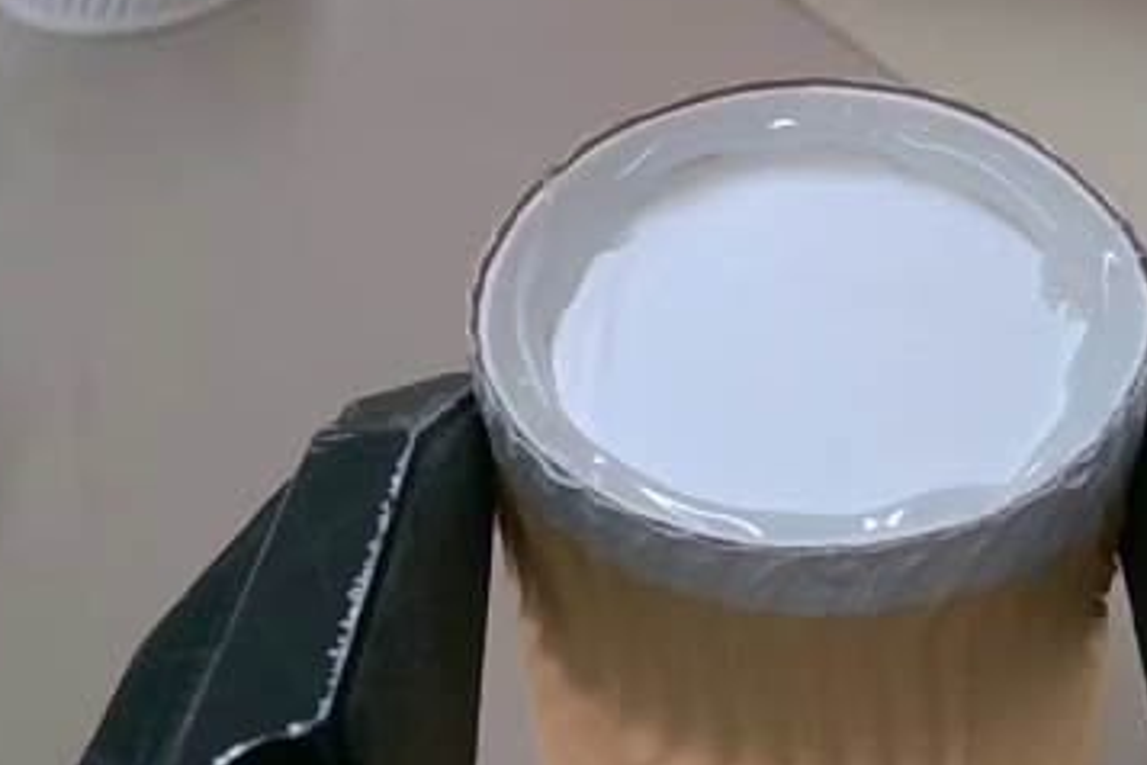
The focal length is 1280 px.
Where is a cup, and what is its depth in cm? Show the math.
Position in the image: (820, 335)
Edges: (501, 474), (1110, 573)
Span in the image = √((1110 − 501)² + (573 − 474)²) = 617 px
True span ≈ 4.6 cm
Depth = focal length × true span ÷ span in the image = 1280 × 4.6 ÷ 617 = 9.5 cm
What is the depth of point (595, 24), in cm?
29.7
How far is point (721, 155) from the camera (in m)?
0.111
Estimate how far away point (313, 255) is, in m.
0.243
